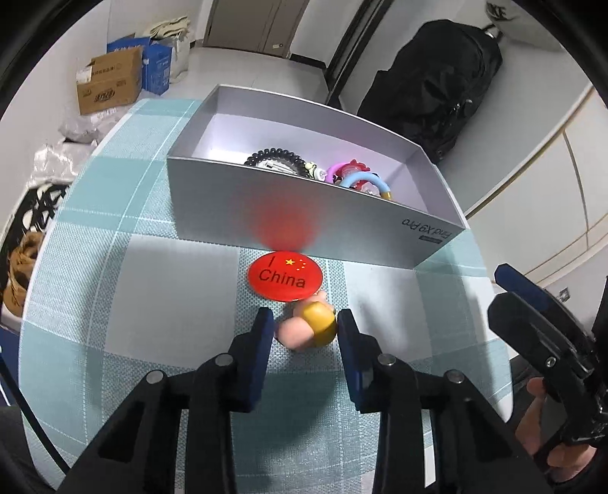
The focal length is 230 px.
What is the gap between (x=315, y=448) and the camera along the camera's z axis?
9.6 cm

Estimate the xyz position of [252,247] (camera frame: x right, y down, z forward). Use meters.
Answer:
(-0.032, -0.007, 0.144)

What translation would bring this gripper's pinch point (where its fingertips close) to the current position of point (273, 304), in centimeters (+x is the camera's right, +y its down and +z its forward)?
(-1.7, -0.9, 0.1)

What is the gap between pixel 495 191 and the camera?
0.330 meters

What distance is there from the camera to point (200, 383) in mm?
63

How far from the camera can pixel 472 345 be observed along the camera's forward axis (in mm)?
167

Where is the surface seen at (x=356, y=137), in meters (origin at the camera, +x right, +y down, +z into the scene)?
(0.044, -0.102, 0.174)

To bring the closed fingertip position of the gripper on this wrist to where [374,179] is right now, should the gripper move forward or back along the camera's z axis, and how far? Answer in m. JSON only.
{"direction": "forward", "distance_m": 0.037}

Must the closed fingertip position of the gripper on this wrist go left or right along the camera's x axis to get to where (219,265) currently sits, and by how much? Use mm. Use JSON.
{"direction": "left", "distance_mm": 49}

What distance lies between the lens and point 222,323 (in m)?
0.117

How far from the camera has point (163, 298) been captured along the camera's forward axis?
4.36 inches

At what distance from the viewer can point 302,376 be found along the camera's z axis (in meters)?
0.116

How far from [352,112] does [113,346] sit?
128.0 cm

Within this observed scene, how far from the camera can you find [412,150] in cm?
18.2

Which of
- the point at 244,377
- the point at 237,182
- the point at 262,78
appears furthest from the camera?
the point at 262,78

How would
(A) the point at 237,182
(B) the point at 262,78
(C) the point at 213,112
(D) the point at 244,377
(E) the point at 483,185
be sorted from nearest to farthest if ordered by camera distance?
(D) the point at 244,377
(A) the point at 237,182
(C) the point at 213,112
(E) the point at 483,185
(B) the point at 262,78

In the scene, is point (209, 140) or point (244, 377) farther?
point (209, 140)

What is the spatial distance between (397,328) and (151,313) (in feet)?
0.514

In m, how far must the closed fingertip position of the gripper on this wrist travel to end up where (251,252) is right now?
0.052

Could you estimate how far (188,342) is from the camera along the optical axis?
0.105 meters

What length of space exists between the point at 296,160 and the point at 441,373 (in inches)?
8.18

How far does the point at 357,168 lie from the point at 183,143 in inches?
5.36

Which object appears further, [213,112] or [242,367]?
[213,112]

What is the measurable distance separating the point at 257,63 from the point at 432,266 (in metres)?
2.044

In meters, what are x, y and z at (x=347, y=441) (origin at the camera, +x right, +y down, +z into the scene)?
(0.025, 0.104, 0.103)

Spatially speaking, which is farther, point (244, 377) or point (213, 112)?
point (213, 112)

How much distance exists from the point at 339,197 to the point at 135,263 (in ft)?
0.396
